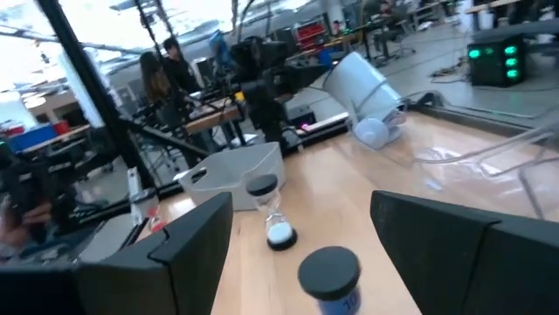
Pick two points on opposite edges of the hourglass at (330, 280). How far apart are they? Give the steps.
Physical size ≈ 4.1 cm
Endpoints: (299, 280), (358, 280)
Apparent size = 358 - 299 = 59 px
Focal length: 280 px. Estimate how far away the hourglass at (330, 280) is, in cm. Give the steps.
Depth = focal length × physical size / apparent size = 280 × 4.1 / 59 = 19.5 cm
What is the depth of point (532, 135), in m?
0.444
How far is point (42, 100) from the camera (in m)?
3.199
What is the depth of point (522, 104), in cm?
251.2
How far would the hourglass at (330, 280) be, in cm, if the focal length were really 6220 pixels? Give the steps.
Depth = focal length × physical size / apparent size = 6220 × 4.1 / 59 = 432.2 cm
